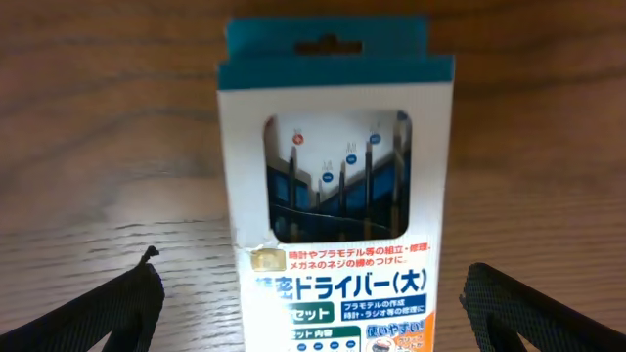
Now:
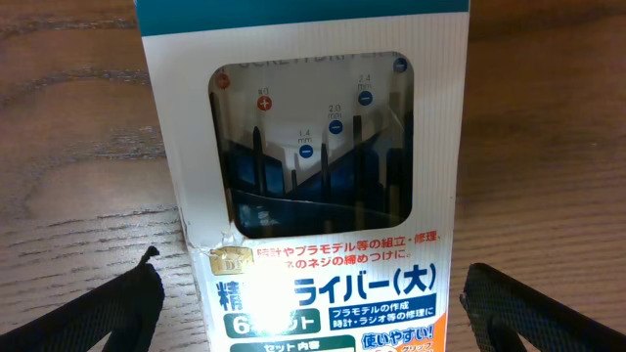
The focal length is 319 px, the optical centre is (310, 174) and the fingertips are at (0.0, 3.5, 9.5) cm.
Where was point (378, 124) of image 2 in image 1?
[384, 158]
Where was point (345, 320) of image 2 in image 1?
[354, 312]
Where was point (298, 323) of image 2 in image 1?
[316, 313]
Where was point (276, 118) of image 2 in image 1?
[306, 151]
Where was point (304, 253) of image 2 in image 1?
[325, 256]
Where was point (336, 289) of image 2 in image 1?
[348, 287]
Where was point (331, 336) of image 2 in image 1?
[341, 326]
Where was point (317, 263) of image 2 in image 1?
[334, 264]
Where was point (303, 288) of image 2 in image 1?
[322, 285]
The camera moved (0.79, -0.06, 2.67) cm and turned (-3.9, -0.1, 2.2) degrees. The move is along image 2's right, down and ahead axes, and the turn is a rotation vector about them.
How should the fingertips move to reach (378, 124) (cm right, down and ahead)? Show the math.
In image 1: (384, 158)
Lens distortion: small
With the camera's turn undone = (384, 158) rotated by (3.9, 0.1, -2.2) degrees = (384, 133)
Parallax in y = 133 - 124 = 9 px, too small to triangulate
Depth ≈ 8.9 cm
Right of the camera = (x - centre x) * depth / focal length = (378 - 310) * 8.9 / 319 = 1.9 cm
Down from the camera = (y - centre y) * depth / focal length = (124 - 174) * 8.9 / 319 = -1.4 cm
Offset = (right, down, depth) - fingertips = (1.9, -1.4, 8.9) - (0.0, 3.5, 9.5) = (1.9, -4.9, -0.6) cm
Would closing now pinch that exact spot? no
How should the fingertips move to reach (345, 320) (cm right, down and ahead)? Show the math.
In image 1: (354, 312)
Lens distortion: small
With the camera's turn undone = (354, 312) rotated by (3.9, 0.1, -2.2) degrees = (358, 285)
Parallax in y = 285 - 320 = -35 px
Pixels from centre = 285 - 174 = 111 px
Depth = (focal length * move down - pixels from centre * move ahead) / parallax = (319 * (-0.06) - 111 * 2.67) / (-35) = (-19.14 - 296.37) / (-35) = -315.51 / (-35) = 9.0 cm
Right of the camera = (x - centre x) * depth / focal length = (345 - 310) * 9.0 / 319 = 1.0 cm
Down from the camera = (y - centre y) * depth / focal length = (320 - 174) * 9.0 / 319 = 4.1 cm
Offset = (right, down, depth) - fingertips = (1.0, 4.1, 9.0) - (0.0, 3.5, 9.5) = (1.0, 0.6, -0.5) cm
Would closing now pinch that exact spot? yes
